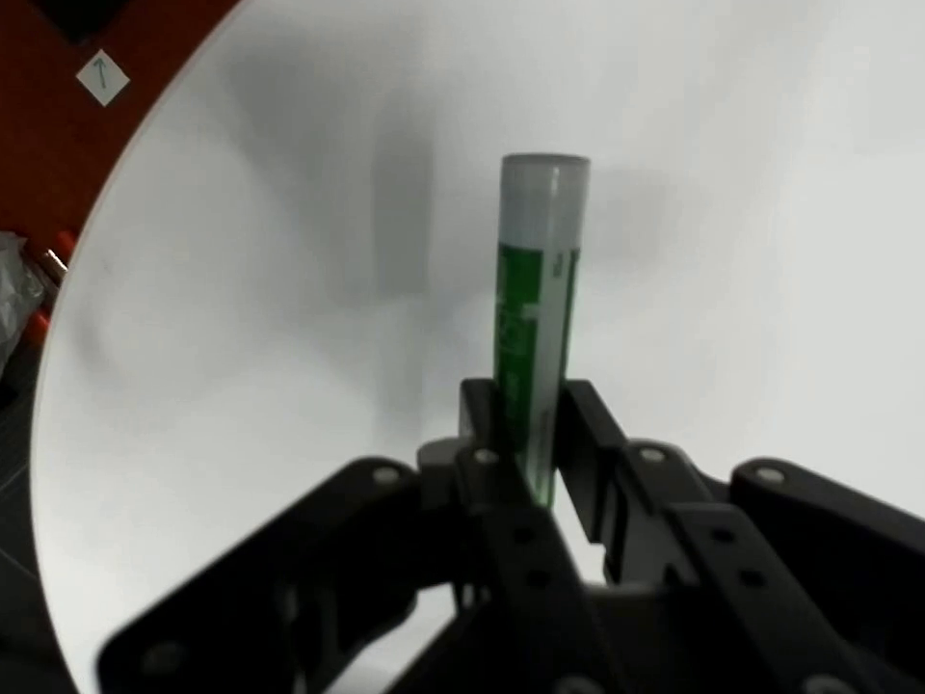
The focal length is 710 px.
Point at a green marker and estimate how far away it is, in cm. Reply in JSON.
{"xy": [542, 176], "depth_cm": 13.6}
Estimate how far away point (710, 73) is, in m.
0.222
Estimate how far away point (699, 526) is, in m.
0.099
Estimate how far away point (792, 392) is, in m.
0.262
